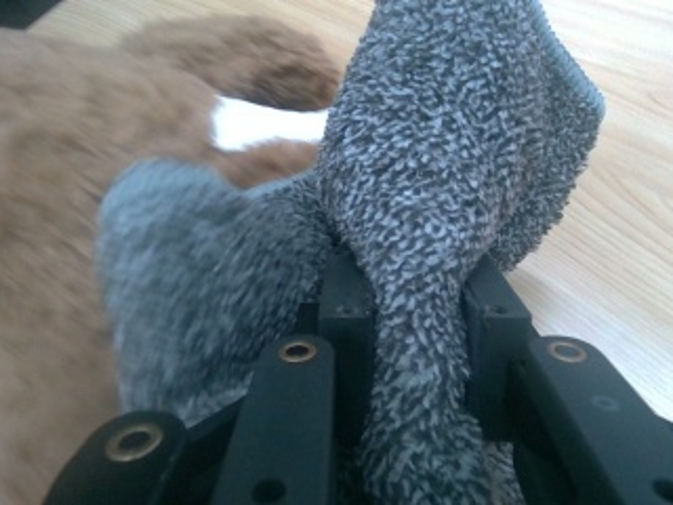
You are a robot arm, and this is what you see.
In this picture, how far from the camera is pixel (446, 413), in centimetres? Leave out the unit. 7.4
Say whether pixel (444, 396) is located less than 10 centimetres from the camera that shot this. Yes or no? yes
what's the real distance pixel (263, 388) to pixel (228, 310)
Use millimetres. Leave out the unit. 31
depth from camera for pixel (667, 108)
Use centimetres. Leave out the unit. 20.5
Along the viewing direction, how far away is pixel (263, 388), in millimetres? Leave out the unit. 63
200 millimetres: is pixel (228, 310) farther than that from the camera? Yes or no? no
